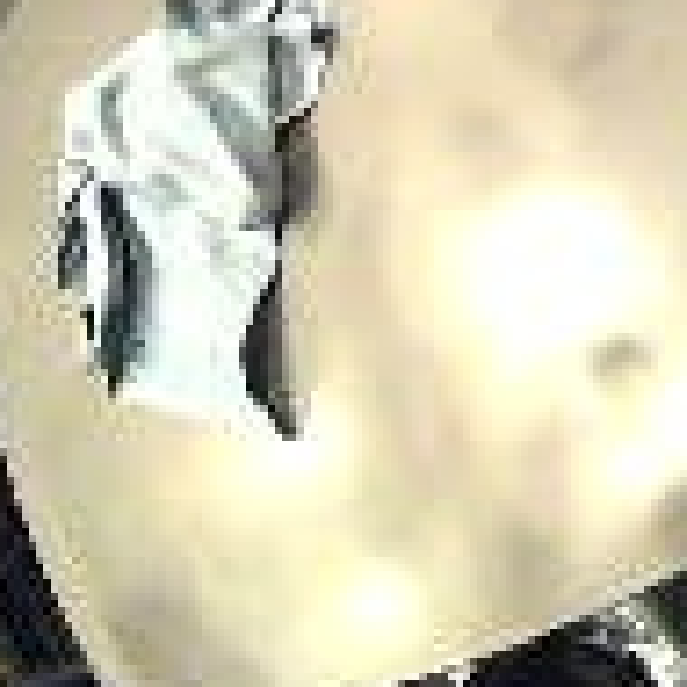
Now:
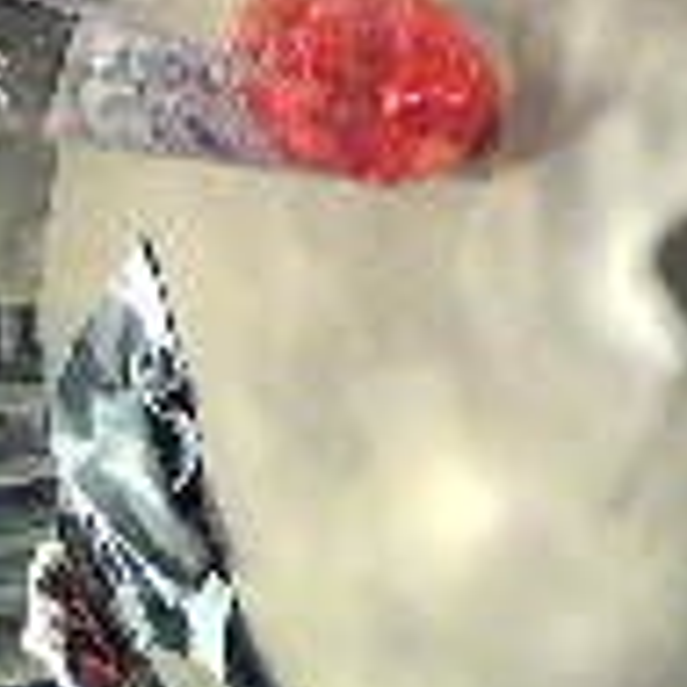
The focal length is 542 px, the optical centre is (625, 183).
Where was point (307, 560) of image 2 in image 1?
[468, 164]
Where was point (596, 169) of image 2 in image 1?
out of view
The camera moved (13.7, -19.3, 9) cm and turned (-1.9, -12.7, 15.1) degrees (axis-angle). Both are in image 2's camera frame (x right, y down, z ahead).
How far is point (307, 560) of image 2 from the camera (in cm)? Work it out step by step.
Match in image 1: (468, 164)
Lens distortion: too large to triangulate
Depth by eye ≈ 20.9 cm
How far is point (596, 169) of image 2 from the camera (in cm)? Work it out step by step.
Match in image 1: out of view, so can't triangulate
Depth by eye ≈ 15.4 cm
